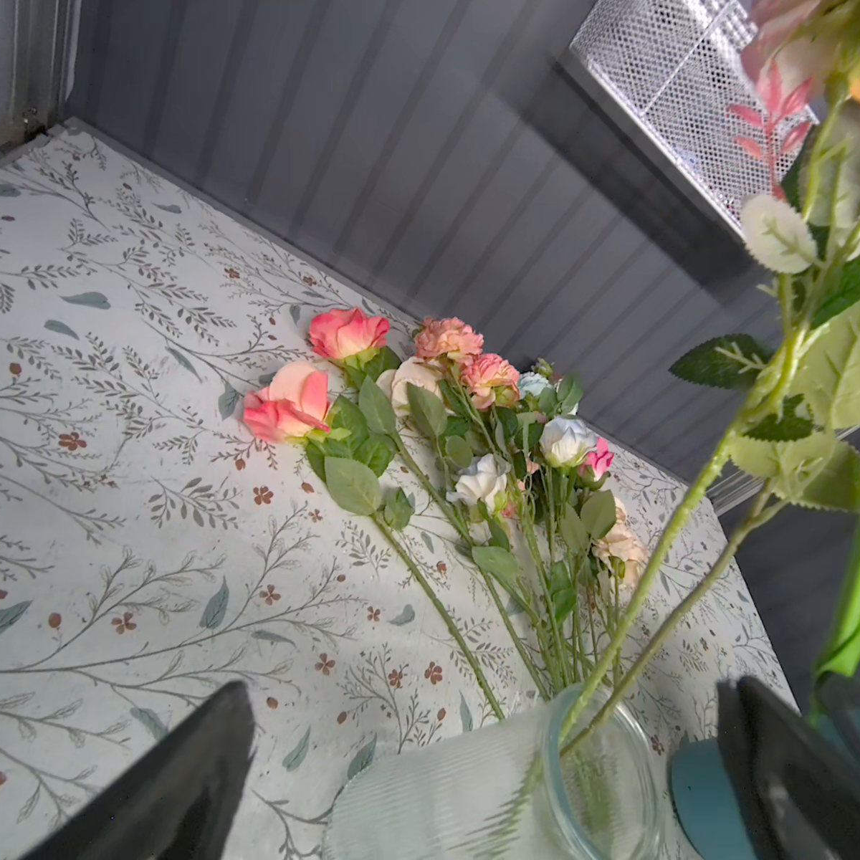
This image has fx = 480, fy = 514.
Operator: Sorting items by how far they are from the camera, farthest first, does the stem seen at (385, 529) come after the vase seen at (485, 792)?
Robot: no
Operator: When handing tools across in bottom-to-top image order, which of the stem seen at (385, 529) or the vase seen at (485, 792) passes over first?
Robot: the vase
